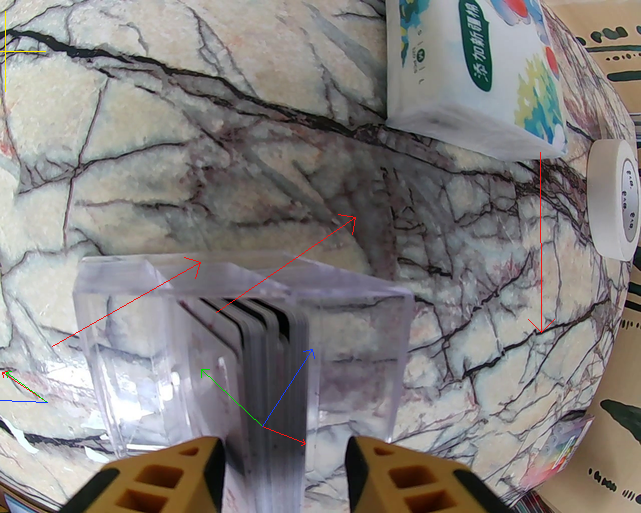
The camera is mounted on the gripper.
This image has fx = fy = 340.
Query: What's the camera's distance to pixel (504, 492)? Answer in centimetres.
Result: About 24.5cm.
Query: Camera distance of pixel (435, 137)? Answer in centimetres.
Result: About 14.7cm.
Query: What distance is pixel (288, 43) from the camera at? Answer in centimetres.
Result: About 13.1cm.
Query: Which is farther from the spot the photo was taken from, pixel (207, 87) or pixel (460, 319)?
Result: Pixel (460, 319).
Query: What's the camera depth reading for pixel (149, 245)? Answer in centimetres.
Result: About 13.3cm.
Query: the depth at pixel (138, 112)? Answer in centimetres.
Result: About 12.2cm.
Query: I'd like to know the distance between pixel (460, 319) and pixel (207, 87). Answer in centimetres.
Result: About 17.9cm.
